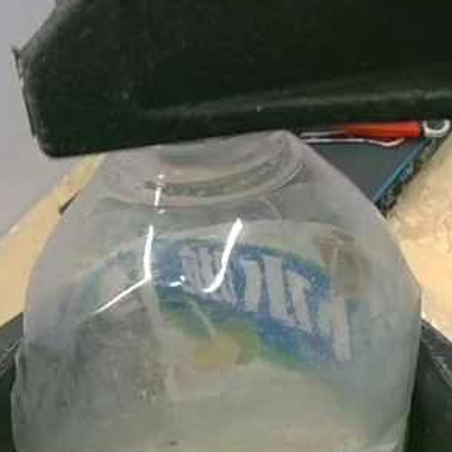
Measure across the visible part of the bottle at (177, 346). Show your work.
True span ≈ 6.0 cm
Edge pixels: (21, 346), (418, 346)
Span in pixels = 418 - 21 = 397 px
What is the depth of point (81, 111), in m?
0.075
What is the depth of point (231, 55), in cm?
7.3
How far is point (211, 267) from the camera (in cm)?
9.1
